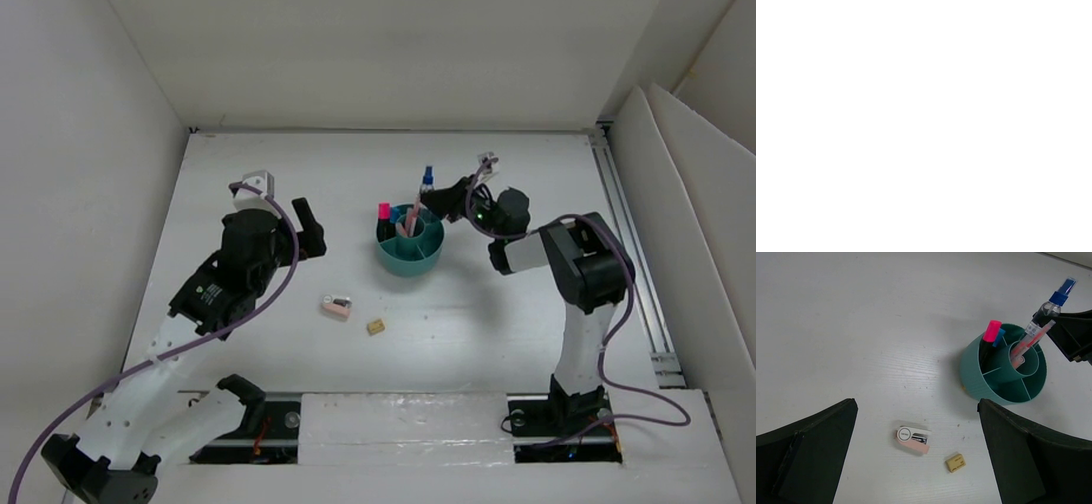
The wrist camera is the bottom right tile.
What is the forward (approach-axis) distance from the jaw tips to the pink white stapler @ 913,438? 0.067 metres
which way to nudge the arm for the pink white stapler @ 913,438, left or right Left
